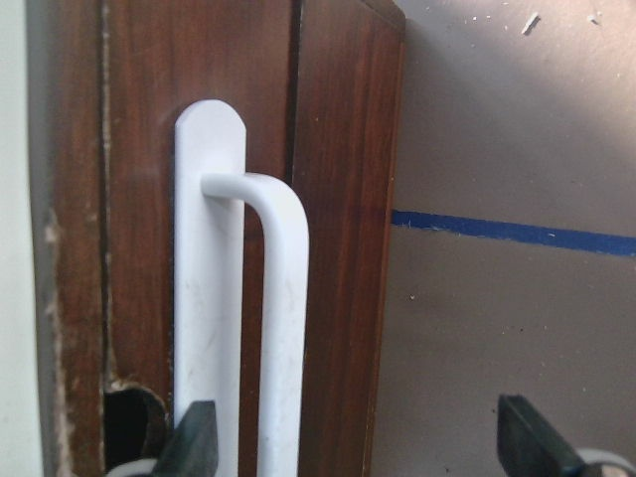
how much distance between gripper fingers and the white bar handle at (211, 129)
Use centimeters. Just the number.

10.4

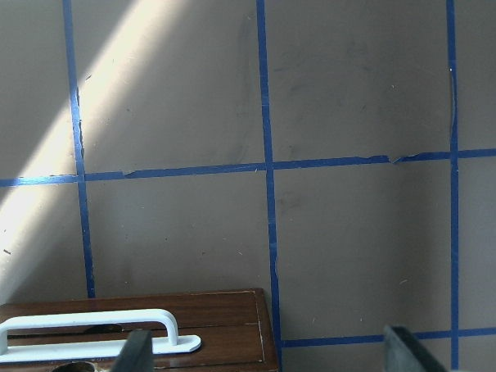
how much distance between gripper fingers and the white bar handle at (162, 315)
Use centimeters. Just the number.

19.8

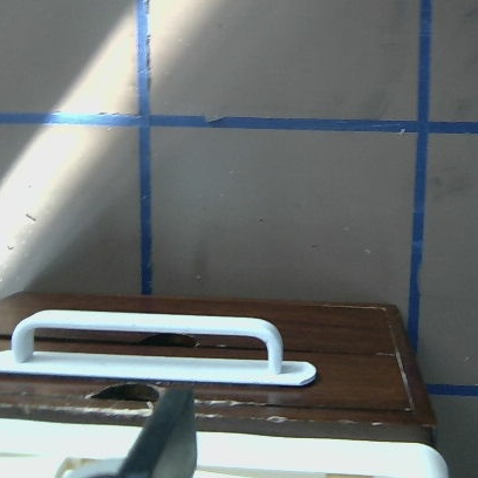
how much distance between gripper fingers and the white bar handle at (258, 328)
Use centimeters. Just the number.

17.4

